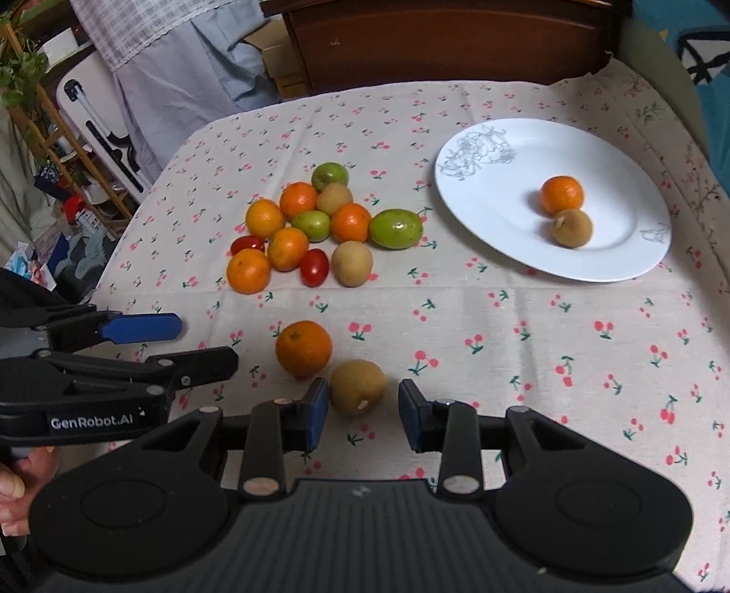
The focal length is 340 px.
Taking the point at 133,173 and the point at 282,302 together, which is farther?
the point at 133,173

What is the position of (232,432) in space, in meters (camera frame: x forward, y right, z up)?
(0.085, -0.036, -0.035)

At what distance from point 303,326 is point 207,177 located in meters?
0.282

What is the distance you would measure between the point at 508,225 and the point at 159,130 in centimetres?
74.4

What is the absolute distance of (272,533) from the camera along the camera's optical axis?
0.144 ft

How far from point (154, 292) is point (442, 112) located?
35.1cm

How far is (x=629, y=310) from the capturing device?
16.8 cm

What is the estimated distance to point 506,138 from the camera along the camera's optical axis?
0.893 ft

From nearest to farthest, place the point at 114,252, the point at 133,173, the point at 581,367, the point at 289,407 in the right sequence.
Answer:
the point at 289,407
the point at 581,367
the point at 114,252
the point at 133,173

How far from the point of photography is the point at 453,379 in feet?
0.580

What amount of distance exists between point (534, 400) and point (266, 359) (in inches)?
6.34

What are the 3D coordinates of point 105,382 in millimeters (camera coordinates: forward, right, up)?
(103, -100, -30)

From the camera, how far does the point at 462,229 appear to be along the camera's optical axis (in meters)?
0.233

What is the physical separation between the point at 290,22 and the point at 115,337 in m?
0.482

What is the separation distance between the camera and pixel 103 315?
171mm

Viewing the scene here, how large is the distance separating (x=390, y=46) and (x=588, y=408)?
476 mm

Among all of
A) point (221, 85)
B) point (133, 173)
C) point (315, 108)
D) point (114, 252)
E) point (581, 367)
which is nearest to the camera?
point (581, 367)

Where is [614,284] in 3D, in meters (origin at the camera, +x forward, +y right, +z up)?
(0.180, 0.168, 0.015)

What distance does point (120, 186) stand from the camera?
75.2 centimetres

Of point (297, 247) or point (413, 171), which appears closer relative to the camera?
point (297, 247)

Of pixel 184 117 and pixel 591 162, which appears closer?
pixel 591 162

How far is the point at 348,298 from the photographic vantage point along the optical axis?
0.719 feet

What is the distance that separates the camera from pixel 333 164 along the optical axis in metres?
0.265
